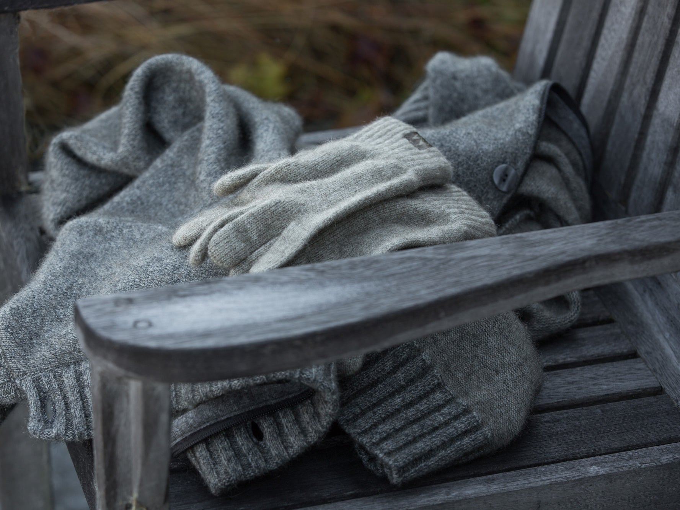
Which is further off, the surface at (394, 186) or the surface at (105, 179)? the surface at (105, 179)
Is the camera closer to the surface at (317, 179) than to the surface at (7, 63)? yes
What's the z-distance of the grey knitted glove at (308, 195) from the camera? 1028 mm
